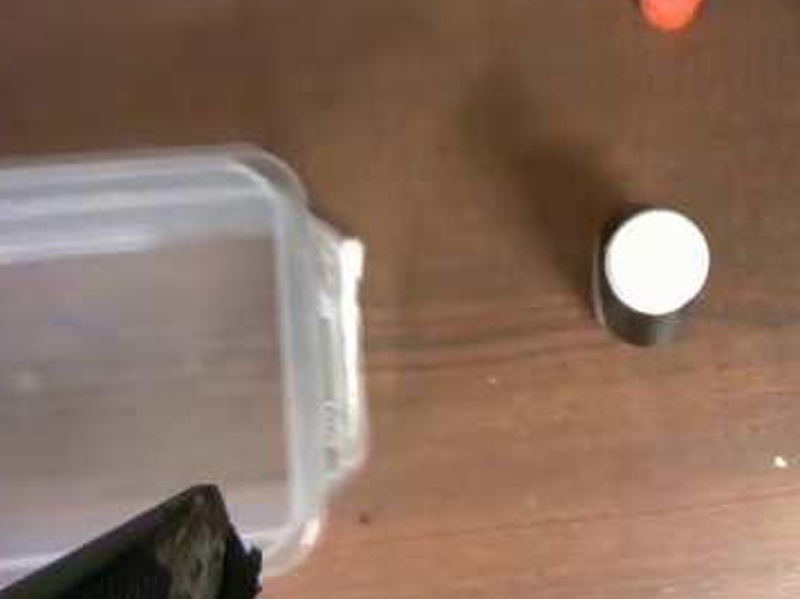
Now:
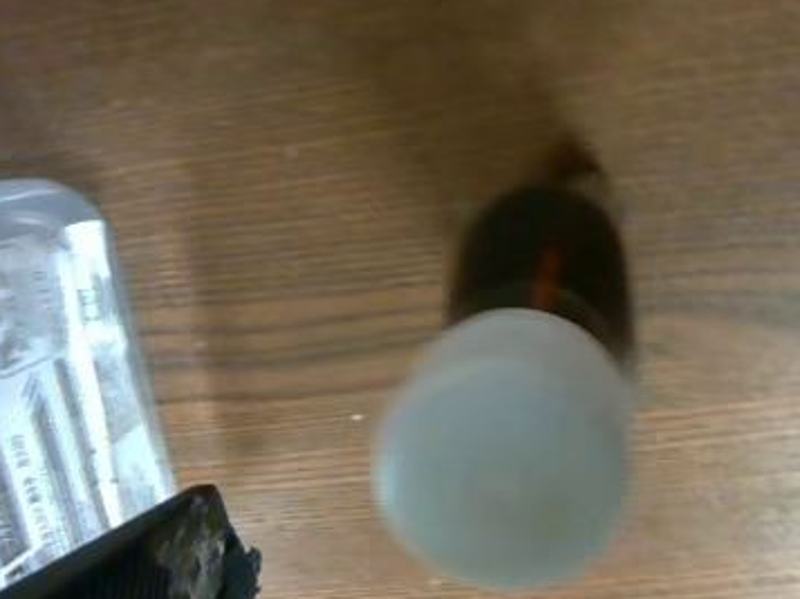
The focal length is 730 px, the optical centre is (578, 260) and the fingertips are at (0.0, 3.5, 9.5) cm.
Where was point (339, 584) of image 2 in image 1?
[465, 506]
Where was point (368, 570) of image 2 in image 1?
[486, 495]
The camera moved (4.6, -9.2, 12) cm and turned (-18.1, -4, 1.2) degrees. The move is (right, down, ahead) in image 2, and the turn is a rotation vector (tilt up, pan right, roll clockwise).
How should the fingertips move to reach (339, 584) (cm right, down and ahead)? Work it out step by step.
Match in image 1: (465, 506)
Lens distortion: small
With the camera's turn undone = (465, 506) rotated by (18.1, 4, -1.2) degrees = (524, 267)
Parallax in y = 267 − 584 = -317 px
Pixels from centre = 267 − 260 = 7 px
Depth = (focal length × move down − pixels from centre × move ahead) / parallax = (730 × (-9.2) − 7 × 12) / (-317) = (-6716 − 84) / (-317) = -6800 / (-317) = 21.5 cm
Right of the camera = (x − centre x) × depth / focal length = (339 − 578) × 21.5 / 730 = -7.0 cm
Down from the camera = (y − centre y) × depth / focal length = (584 − 260) × 21.5 / 730 = 9.5 cm
From the fingertips = (right, down, depth) − fingertips = (-7.0, 9.5, 21.5) − (0.0, 3.5, 9.5) = (-7.0, 6.0, 12.0) cm
Would closing now pinch that exact spot? no
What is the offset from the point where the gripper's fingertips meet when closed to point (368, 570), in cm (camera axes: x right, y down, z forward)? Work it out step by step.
Match in image 1: (486, 495)
Lens distortion: small
With the camera's turn undone = (486, 495) rotated by (18.1, 4, -1.2) degrees = (543, 257)
Parallax in y = 257 − 570 = -313 px
Pixels from centre = 257 − 260 = -3 px
Depth = (focal length × move down − pixels from centre × move ahead) / parallax = (730 × (-9.2) − (-3) × 12) / (-313) = (-6716 − (-36)) / (-313) = -6680 / (-313) = 21.3 cm
Right of the camera = (x − centre x) × depth / focal length = (368 − 578) × 21.3 / 730 = -6.1 cm
Down from the camera = (y − centre y) × depth / focal length = (570 − 260) × 21.3 / 730 = 9.0 cm
From the fingertips = (right, down, depth) − fingertips = (-6.1, 9.0, 21.3) − (0.0, 3.5, 9.5) = (-6.1, 5.5, 11.8) cm
Would closing now pinch that exact spot? no
